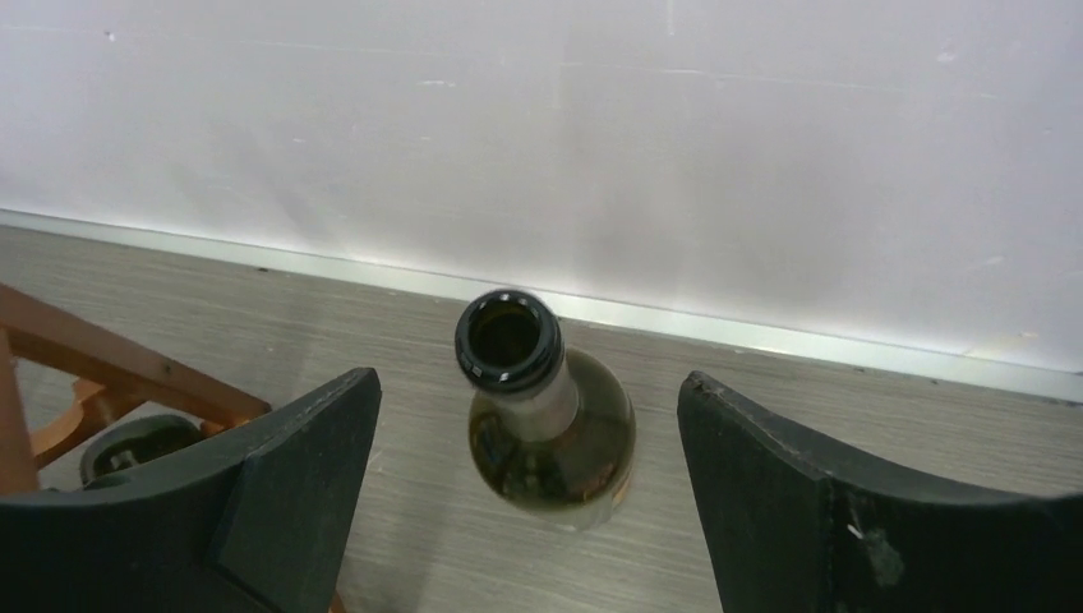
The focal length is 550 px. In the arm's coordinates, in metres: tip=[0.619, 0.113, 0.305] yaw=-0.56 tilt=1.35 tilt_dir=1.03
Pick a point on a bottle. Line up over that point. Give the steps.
Bottle: at (551, 409)
Going straight down, the gripper lands at: (523, 380)
Gap right in the picture ≈ 0.005 m
Gap up in the picture ≈ 0.000 m
Picture right, in the arm's axes = (cos(yaw), sin(yaw)) = (cos(-0.56), sin(-0.56)) = (0.847, -0.531)
Picture up, in the arm's axes = (-sin(yaw), cos(yaw)) = (0.531, 0.847)
Move = gap right × picture right + gap up × picture up = 0.005 × (0.847, -0.531) + 0.000 × (0.531, 0.847) = (0.004, -0.003) m
Target = tip + move = (0.619, 0.113) + (0.004, -0.003) = (0.623, 0.110) m
Distance to move = √(0.004² + (-0.003)²) = 0.005 m
Already lined up (within 0.02 m)? 0.005 < 0.02, so yes
